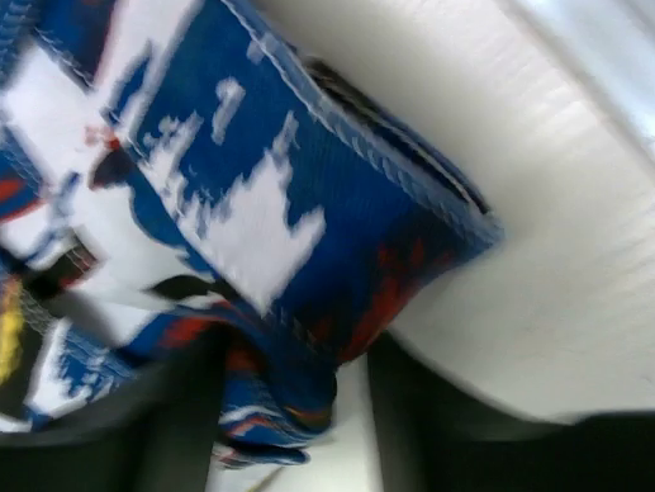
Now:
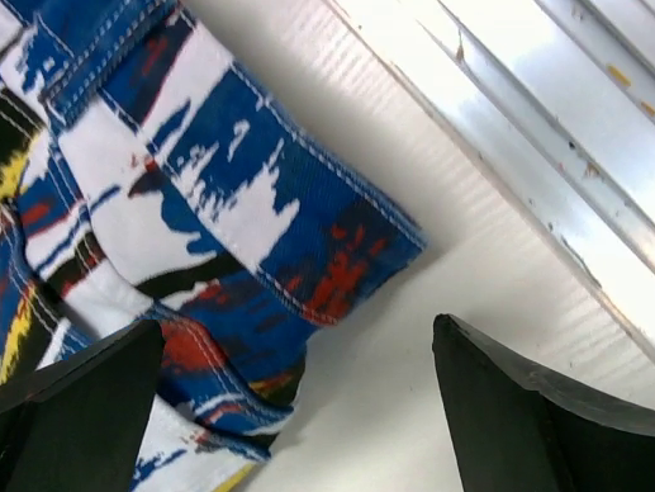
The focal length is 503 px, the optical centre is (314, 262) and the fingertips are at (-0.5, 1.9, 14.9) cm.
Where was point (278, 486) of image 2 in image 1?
[307, 478]
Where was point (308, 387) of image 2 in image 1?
[342, 396]
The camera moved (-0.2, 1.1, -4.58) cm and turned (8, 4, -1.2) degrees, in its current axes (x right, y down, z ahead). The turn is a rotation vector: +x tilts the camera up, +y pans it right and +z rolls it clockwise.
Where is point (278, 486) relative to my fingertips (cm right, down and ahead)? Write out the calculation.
In image 1: (307, 478)
Lens distortion: small
Corrected for the turn = (307, 478) rotated by (-8, -4, 1.2) degrees = (264, 568)
Disparity in y = 568 − 486 = 82 px
Pixels from centre = 568 − 262 = 306 px
Depth = (focal length × move down − pixels from centre × move ahead) ÷ disparity = (503 × 1.1 − 306 × (-4.58)) ÷ 82 = (553.3 − (-1401.48)) ÷ 82 = 1954.78 ÷ 82 = 23.8 cm
Right of the camera = (x − centre x) × depth ÷ focal length = (278 − 314) × 23.8 ÷ 503 = -1.7 cm
Down from the camera = (y − centre y) × depth ÷ focal length = (486 − 262) × 23.8 ÷ 503 = 10.6 cm
Offset = (right, down, depth) − fingertips = (-1.7, 10.6, 23.8) − (-0.5, 1.9, 14.9) = (-1.2, 8.7, 8.9) cm
Between the fingers? no
